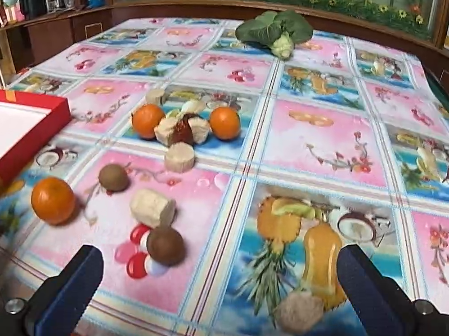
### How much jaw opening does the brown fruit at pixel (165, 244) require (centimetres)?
Approximately 2.4 centimetres.

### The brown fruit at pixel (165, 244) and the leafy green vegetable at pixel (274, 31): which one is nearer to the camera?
The brown fruit is closer.

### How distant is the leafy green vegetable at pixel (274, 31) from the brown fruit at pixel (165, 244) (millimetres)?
It's about 422 millimetres.

